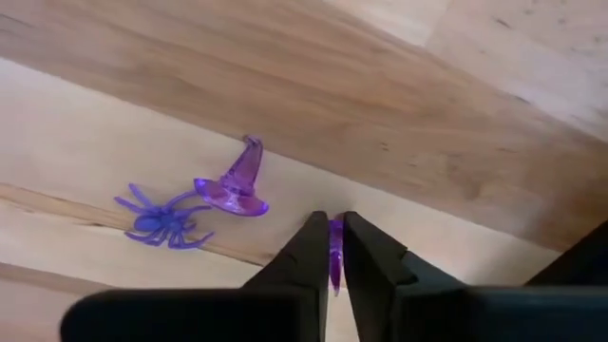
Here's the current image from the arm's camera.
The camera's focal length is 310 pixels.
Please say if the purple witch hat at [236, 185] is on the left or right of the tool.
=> left
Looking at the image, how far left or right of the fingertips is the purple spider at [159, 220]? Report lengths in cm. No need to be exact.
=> left 6 cm
